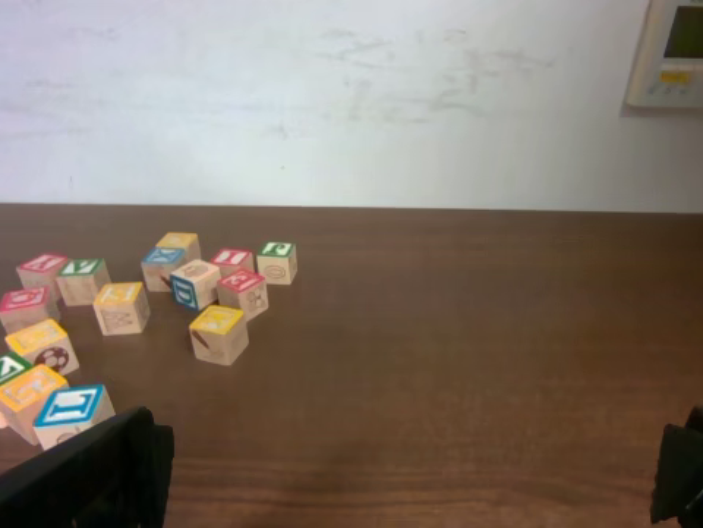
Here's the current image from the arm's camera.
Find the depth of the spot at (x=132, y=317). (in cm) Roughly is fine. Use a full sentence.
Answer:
Relative to the camera, the spot at (x=132, y=317) sits at a depth of 40 centimeters.
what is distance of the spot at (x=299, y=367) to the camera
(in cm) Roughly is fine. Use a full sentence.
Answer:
The distance from the camera to the spot at (x=299, y=367) is 36 centimeters.
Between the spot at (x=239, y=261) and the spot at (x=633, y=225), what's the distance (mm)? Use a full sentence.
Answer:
The direct distance between the spot at (x=239, y=261) and the spot at (x=633, y=225) works out to 493 millimeters.
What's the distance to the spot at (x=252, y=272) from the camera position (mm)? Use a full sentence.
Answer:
The estimated depth of the spot at (x=252, y=272) from the camera is 438 millimeters.
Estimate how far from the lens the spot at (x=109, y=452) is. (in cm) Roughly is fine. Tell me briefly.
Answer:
The spot at (x=109, y=452) sits 8 centimeters from the camera.
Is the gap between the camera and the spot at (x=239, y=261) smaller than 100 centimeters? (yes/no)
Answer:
yes
